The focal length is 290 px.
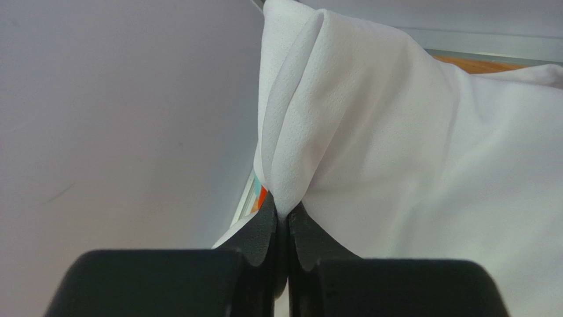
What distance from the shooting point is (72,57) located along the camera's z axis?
21.0 cm

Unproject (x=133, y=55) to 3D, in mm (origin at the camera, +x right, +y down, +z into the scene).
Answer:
(-130, -90, 243)

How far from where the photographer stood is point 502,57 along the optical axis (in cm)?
25.9

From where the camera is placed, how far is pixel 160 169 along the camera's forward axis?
0.302 metres

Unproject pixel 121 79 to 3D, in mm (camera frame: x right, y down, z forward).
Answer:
(-140, -69, 241)

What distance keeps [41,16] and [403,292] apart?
0.262 metres

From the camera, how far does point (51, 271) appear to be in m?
0.247

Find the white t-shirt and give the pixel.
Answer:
(396, 132)

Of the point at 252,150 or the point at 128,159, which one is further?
the point at 252,150

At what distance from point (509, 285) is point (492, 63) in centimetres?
18.7

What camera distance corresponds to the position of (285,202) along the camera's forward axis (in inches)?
4.68

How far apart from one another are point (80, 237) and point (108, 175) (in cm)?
6.2

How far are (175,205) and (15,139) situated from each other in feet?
0.524

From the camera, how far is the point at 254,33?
0.343 meters

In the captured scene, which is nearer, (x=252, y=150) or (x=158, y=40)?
(x=158, y=40)

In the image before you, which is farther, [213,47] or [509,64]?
[213,47]

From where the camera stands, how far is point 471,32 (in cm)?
27.2

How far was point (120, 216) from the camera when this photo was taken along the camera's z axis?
0.282 meters
